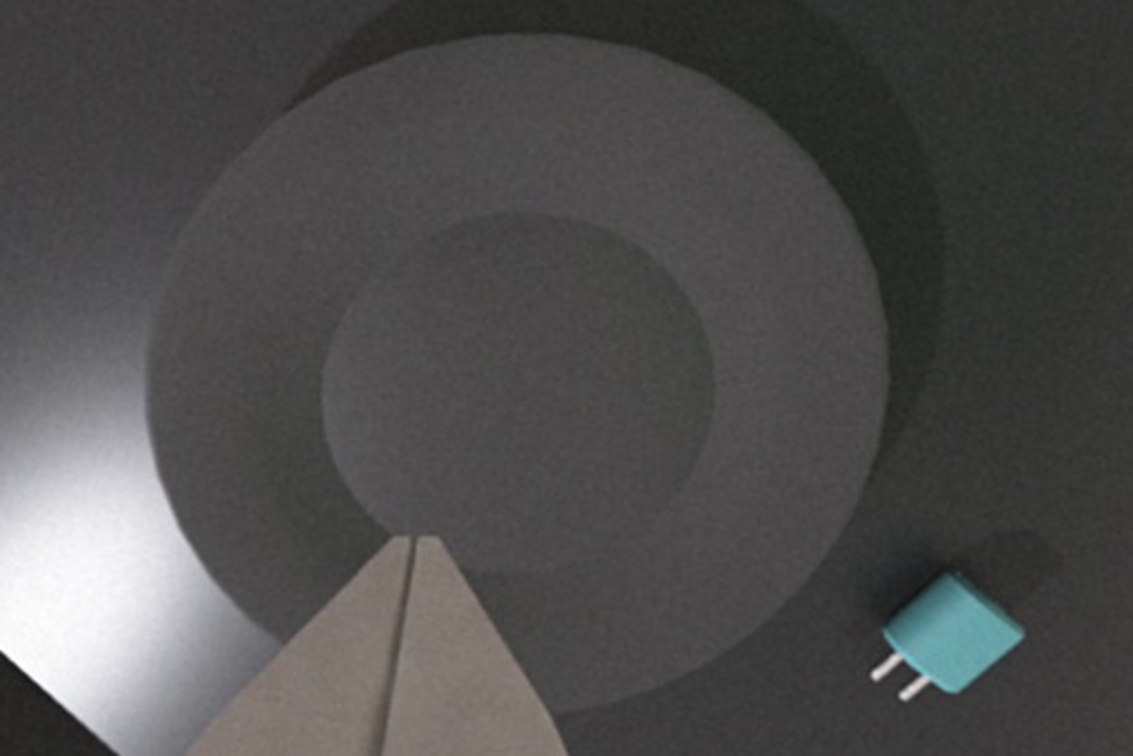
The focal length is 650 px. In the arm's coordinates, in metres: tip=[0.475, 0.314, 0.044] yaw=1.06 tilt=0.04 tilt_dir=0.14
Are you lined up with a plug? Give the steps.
Plug: pixel (947, 635)
Going straight down, the gripper lands at: (442, 341)
Gap right in the image ≈ 0.197 m
Gap up in the image ≈ -0.123 m
Image right, in the arm's axes = (cos(yaw), sin(yaw)) = (cos(1.06), sin(1.06)) = (0.489, 0.872)
Image up, in the arm's axes = (-sin(yaw), cos(yaw)) = (-0.872, 0.489)
Move = gap right × image right + gap up × image up = 0.197 × (0.489, 0.872) + (-0.123) × (-0.872, 0.489) = (0.204, 0.112) m
New position = tip + move = (0.475, 0.314) + (0.204, 0.112) = (0.679, 0.426) m
Length of the move = √(0.204² + 0.112²) = 0.233 m
Lined up (within 0.02 m)? 0.233 ≥ 0.02, so no
